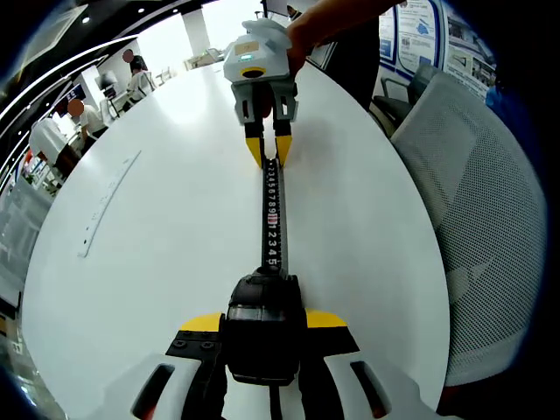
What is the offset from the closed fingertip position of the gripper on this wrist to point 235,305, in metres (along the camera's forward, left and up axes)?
(-0.023, 0.022, 0.012)

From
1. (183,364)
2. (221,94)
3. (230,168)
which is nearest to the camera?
(183,364)

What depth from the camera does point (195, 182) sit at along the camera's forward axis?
26.9 cm

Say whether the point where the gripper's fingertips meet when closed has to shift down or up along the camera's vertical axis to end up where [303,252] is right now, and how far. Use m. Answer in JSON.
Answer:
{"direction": "up", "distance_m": 0.025}

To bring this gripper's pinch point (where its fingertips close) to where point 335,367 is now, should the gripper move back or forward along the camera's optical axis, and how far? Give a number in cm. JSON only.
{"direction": "back", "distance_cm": 6.5}

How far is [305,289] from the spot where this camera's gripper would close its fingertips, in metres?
0.065

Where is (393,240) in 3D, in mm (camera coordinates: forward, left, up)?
(186, -148, -23)

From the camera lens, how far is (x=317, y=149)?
0.926 ft

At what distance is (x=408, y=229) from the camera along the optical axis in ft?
0.625

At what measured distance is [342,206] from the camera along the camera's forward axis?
219 mm

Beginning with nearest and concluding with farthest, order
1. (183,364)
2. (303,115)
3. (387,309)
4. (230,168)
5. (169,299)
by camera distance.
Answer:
(183,364) → (387,309) → (169,299) → (230,168) → (303,115)

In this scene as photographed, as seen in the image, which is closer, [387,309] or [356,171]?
[387,309]

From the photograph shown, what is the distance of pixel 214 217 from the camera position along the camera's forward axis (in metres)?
0.229

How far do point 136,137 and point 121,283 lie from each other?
48.1cm

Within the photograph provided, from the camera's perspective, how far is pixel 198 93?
56.8 cm

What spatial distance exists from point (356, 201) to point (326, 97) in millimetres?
375

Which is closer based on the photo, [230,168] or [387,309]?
[387,309]

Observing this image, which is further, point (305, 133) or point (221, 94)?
point (221, 94)

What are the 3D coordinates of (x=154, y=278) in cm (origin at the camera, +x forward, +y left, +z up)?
(19.0, 14.2, -7.1)

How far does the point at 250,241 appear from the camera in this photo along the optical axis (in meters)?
0.206

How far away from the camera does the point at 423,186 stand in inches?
9.53

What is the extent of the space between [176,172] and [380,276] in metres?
0.339

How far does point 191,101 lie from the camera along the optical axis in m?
0.515

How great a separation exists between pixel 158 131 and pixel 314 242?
1.654 feet

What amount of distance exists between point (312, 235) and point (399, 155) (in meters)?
0.270

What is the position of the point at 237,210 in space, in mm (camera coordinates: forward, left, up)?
(231, 40, 13)

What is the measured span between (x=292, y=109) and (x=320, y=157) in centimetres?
9.1
